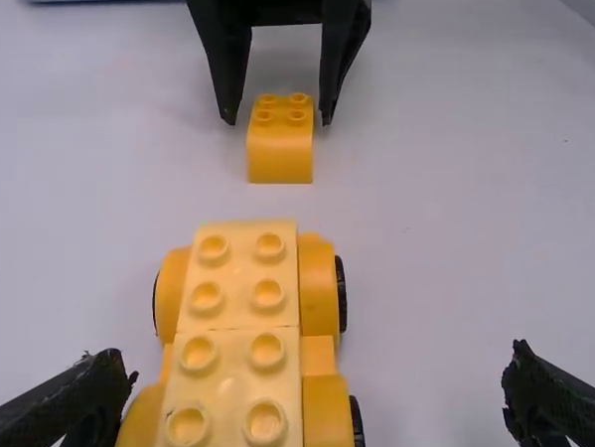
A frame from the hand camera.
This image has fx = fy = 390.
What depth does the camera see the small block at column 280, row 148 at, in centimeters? 18.5 centimeters
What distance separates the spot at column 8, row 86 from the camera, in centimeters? 27.2 centimeters
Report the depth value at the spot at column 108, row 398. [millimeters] 88 millimeters
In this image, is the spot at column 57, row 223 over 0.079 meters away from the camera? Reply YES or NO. YES
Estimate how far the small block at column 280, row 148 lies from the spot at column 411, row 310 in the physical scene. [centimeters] 9.5 centimeters
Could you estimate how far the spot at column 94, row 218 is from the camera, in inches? 7.2 inches
